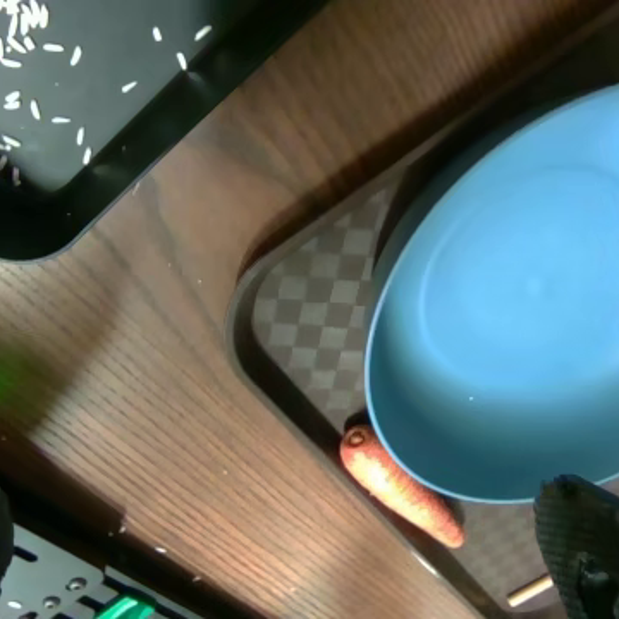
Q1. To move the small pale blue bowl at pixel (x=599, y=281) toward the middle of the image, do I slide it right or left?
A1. left

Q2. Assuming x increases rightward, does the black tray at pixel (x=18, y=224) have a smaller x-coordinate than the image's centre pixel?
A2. yes

